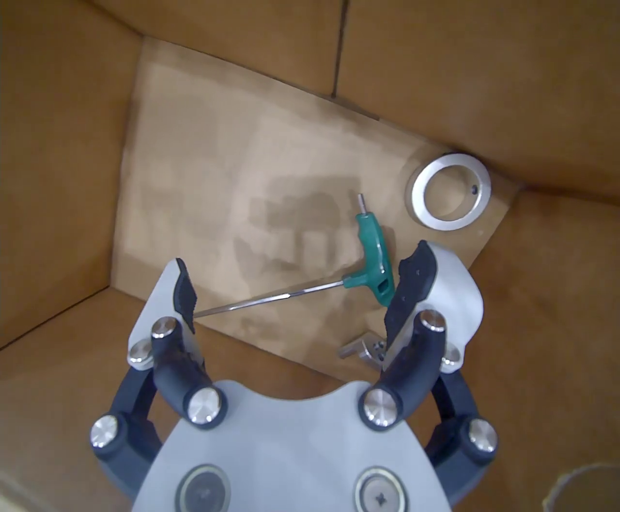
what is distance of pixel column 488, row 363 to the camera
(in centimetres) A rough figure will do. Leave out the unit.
13

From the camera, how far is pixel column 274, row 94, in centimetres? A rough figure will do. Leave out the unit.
16

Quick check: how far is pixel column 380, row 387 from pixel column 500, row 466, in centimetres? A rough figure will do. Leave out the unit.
12

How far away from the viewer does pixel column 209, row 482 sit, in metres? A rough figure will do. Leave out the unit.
0.05

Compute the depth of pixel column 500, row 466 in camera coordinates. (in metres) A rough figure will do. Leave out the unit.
0.10

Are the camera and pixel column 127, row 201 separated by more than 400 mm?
no

